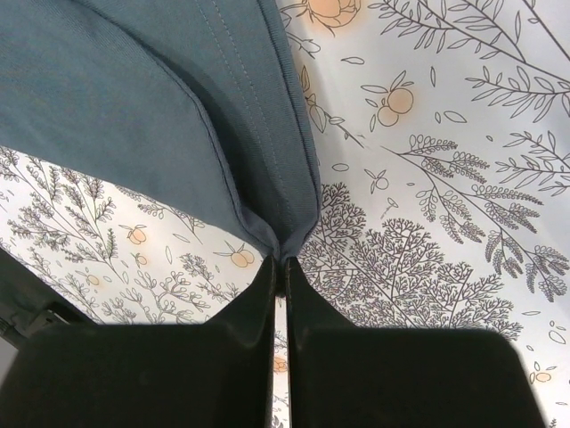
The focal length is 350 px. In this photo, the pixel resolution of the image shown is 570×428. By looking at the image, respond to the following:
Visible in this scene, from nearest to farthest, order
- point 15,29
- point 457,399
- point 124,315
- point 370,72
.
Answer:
point 457,399
point 370,72
point 15,29
point 124,315

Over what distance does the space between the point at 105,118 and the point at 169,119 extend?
3.7 cm

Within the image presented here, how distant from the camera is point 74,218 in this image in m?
0.222

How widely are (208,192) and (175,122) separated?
3.7 centimetres

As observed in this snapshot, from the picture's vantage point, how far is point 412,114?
139 mm

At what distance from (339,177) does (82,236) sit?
17.6 cm

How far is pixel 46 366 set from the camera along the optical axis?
32mm

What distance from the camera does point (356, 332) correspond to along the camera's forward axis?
0.033m

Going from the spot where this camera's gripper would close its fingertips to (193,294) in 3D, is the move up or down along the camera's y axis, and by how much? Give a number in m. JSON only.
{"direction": "down", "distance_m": 0.032}

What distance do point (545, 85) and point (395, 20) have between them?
0.190 feet

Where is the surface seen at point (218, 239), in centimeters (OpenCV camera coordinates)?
(-3.8, 1.2, 20.0)

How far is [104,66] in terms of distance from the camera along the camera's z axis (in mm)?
160

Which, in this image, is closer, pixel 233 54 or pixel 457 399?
pixel 457 399

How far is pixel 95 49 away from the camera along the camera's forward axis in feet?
0.513

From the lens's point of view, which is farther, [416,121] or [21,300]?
[21,300]

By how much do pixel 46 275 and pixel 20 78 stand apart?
0.505ft

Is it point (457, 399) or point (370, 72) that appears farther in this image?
point (370, 72)

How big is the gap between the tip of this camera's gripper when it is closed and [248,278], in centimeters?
6.7

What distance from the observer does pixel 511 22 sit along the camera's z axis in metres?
0.116

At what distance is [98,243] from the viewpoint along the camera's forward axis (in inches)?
9.03

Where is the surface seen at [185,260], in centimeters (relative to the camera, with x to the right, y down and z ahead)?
(-6.2, 2.6, 21.7)

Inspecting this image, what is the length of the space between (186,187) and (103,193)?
0.059 m

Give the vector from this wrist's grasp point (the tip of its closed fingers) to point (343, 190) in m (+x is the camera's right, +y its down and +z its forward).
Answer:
(0.029, -0.032, 0.015)

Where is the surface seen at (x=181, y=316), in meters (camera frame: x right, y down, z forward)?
(-0.074, 0.070, 0.247)

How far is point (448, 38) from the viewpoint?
123 mm

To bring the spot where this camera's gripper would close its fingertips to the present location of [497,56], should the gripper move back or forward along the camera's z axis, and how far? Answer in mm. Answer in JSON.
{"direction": "back", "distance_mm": 27}

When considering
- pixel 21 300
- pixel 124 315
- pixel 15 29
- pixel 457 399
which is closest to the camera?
pixel 457 399
